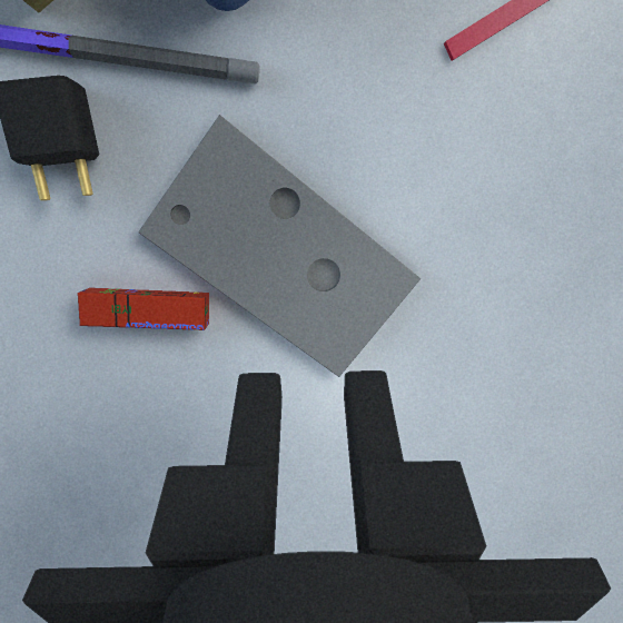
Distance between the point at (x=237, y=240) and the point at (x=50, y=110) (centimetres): 9
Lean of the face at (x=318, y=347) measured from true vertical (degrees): 90
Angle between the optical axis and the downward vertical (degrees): 14
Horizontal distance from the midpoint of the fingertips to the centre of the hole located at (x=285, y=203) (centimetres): 5
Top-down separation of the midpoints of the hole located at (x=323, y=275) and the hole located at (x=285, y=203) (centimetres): 4
